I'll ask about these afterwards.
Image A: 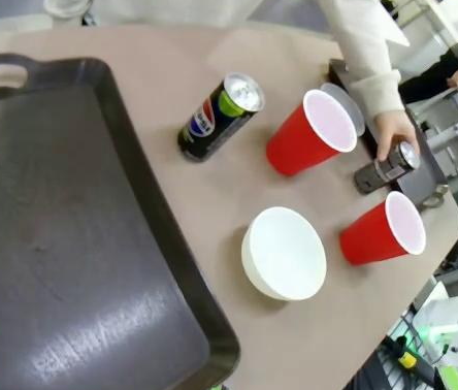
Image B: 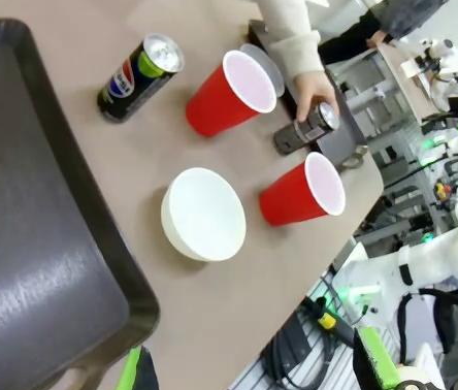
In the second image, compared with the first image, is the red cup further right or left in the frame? left
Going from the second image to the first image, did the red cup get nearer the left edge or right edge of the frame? right edge
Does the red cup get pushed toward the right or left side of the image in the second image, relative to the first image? left
